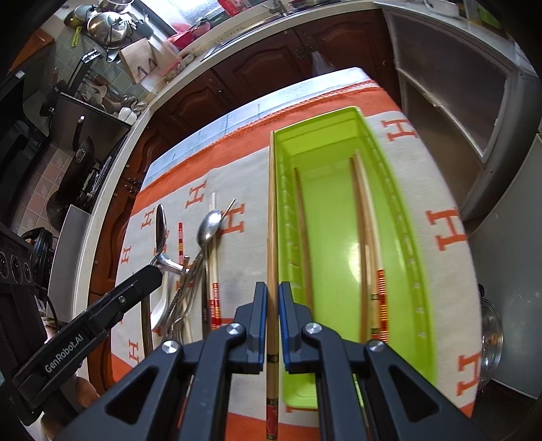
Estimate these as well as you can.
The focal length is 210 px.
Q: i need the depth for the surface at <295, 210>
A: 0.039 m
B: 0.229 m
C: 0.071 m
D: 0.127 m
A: B
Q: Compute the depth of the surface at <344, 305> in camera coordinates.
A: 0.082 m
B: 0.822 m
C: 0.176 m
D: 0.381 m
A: C
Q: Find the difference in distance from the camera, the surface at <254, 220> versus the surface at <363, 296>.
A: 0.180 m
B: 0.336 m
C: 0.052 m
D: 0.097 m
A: D
